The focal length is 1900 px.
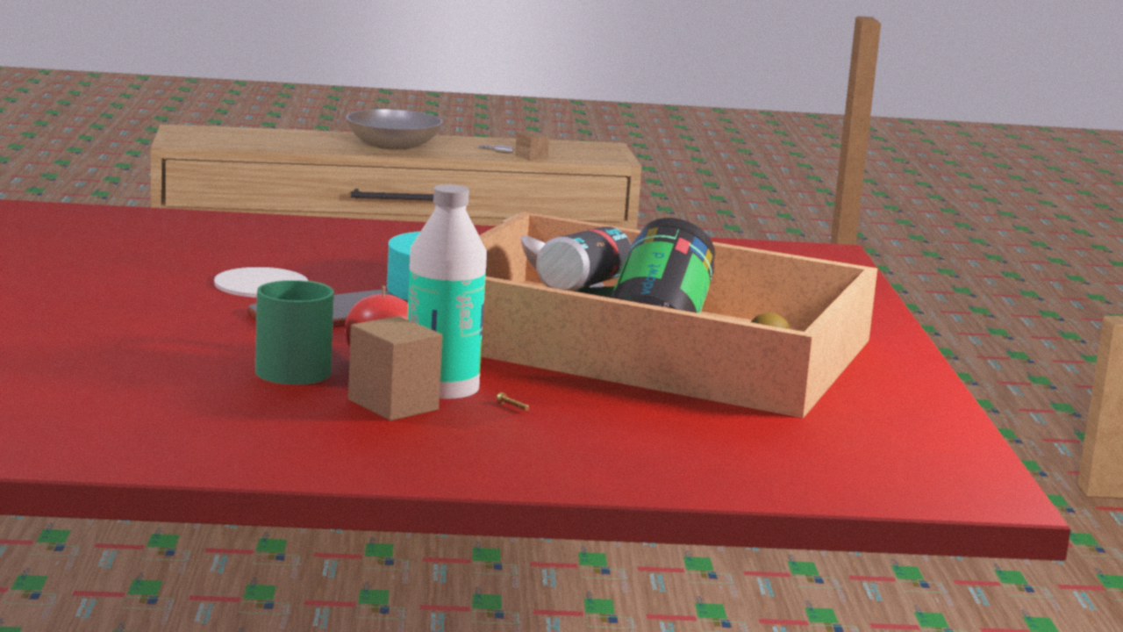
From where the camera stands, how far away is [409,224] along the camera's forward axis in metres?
2.229

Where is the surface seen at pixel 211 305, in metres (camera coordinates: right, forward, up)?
(-0.346, 1.877, 0.011)

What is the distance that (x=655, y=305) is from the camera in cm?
172.6

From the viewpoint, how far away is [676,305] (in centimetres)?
173.0

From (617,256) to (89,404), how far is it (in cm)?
53.5

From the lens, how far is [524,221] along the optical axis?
1.991 meters

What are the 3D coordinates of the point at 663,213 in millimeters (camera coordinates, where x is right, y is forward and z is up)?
(264, 4905, 264)

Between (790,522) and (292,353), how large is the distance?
47.3cm

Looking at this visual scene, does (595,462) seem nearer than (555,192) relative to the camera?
Yes

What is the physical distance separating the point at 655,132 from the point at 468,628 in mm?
3488

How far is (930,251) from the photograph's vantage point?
4.713 m

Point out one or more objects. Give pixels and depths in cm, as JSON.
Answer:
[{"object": "box", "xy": [395, 367], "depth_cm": 158.7}, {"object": "bottle", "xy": [450, 289], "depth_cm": 163.3}]

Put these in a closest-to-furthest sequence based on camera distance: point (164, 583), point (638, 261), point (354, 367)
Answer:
point (354, 367) → point (638, 261) → point (164, 583)

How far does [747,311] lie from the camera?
1938 millimetres

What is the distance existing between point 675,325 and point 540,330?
132 millimetres

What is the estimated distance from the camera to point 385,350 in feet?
5.215

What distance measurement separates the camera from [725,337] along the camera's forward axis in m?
1.684

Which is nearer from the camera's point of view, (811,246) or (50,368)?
(50,368)
